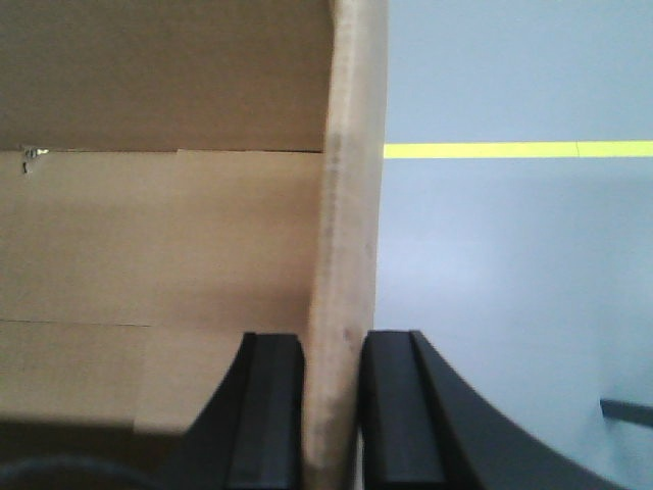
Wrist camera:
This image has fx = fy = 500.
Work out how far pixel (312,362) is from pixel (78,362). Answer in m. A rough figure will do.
It comes to 0.47 m.

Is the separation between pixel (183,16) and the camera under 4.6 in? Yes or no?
No.

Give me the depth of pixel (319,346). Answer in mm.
86 mm, roughly.

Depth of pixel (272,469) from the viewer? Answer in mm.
I'd say 72 mm.

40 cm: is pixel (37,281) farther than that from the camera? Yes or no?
Yes.

